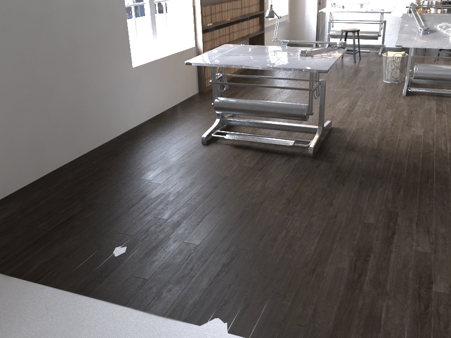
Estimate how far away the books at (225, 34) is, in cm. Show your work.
Edges: (225, 26), (225, 43)
True size ≈ 25.0 cm
Size in pixels = 43 - 26 = 17 px
Focal length ≈ 460 px
Depth = focal length * true size / size in pixels = 460 * 25.0 / 17 = 676.5 cm
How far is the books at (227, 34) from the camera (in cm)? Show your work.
Edges: (227, 26), (227, 43)
True size ≈ 25.1 cm
Size in pixels = 43 - 26 = 17 px
Depth = focal length * true size / size in pixels = 460 * 25.1 / 17 = 679.2 cm
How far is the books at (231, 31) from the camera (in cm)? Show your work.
Edges: (231, 25), (231, 41)
True size ≈ 24.3 cm
Size in pixels = 41 - 25 = 16 px
Depth = focal length * true size / size in pixels = 460 * 24.3 / 16 = 698.6 cm
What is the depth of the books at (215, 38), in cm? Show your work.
Edges: (214, 30), (217, 47)
True size ≈ 24.3 cm
Size in pixels = sqrt((217 - 214)^2 + (47 - 30)^2) = 17 px
Depth = focal length * true size / size in pixels = 460 * 24.3 / 17 = 657.5 cm
